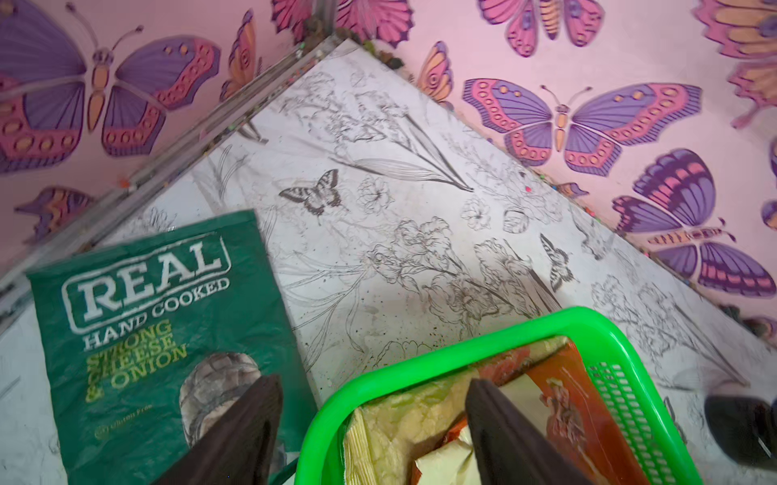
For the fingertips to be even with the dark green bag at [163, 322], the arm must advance 13.1 cm.
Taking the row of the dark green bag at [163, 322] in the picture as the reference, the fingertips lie below it.
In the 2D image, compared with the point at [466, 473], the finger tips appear higher.
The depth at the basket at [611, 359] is 30.4 cm.
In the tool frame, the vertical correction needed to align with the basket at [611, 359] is 16.3 cm down.
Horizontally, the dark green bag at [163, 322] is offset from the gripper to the left.
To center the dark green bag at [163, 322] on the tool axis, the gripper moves 19.8 cm to the left and 9.2 cm down.
